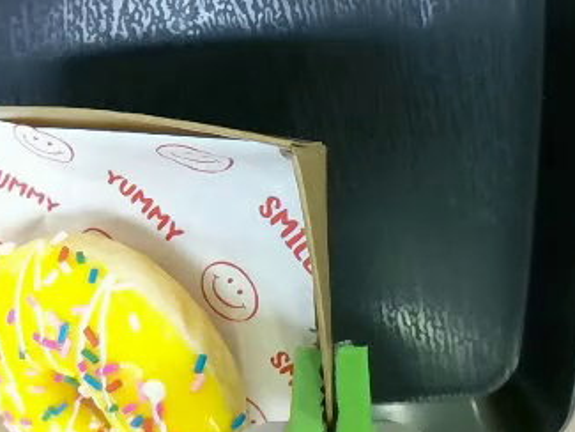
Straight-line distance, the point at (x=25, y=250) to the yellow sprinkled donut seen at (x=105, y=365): 1.4 inches.
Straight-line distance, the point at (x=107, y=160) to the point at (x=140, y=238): 0.8 inches.
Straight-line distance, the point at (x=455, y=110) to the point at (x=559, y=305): 3.4 inches.
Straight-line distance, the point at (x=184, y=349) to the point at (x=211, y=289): 0.6 inches.
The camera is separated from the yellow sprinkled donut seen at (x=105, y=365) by 6.0 inches.
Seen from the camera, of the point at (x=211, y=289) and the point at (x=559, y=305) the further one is the point at (x=559, y=305).
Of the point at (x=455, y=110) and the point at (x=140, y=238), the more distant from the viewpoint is the point at (x=455, y=110).
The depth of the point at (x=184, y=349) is 5.8 inches.
